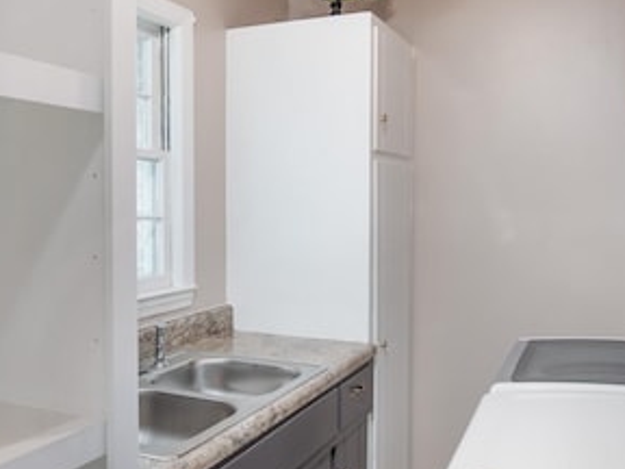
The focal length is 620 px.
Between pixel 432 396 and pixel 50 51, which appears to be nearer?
pixel 50 51

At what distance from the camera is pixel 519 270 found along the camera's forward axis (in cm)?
281

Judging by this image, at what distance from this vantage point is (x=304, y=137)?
2509mm

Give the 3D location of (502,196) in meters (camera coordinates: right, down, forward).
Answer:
(0.84, -0.18, 2.81)

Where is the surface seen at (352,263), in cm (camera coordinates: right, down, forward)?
(15, 11, 246)

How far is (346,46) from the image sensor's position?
7.90 ft

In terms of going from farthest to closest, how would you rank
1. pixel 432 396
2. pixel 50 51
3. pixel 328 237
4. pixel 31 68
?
pixel 432 396
pixel 328 237
pixel 50 51
pixel 31 68

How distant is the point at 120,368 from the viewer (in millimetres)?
1026

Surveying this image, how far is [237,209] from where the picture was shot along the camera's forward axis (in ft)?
8.72

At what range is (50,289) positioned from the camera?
105 centimetres

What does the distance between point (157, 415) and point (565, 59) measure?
2.16 m

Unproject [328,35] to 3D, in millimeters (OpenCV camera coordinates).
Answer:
(63, -793, 2432)

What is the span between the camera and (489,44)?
2773 mm

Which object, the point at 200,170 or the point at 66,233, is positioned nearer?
the point at 66,233

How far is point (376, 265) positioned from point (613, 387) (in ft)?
3.35

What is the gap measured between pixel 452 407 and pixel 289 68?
171cm

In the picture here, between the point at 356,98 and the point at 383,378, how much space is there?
1141mm

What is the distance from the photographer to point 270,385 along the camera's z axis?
7.22 ft

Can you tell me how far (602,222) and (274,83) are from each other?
59.1 inches

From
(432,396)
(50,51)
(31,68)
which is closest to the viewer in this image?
(31,68)

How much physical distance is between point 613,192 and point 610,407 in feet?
4.62

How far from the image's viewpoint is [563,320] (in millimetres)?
2766

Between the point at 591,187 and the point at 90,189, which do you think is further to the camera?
the point at 591,187
